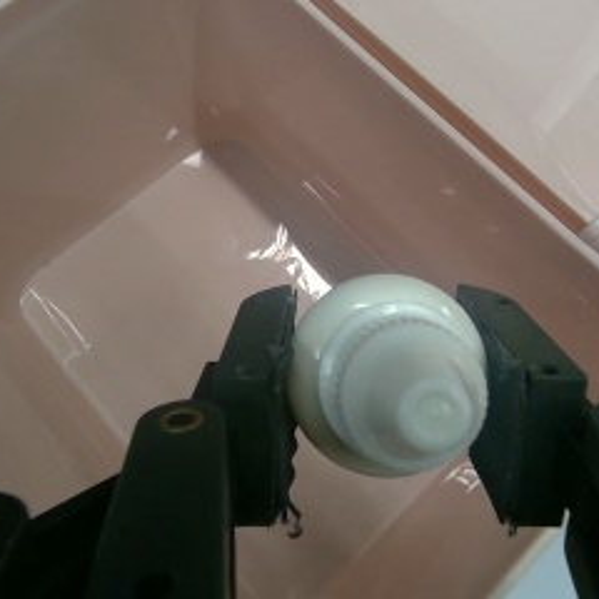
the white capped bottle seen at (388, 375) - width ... 2.9 centimetres
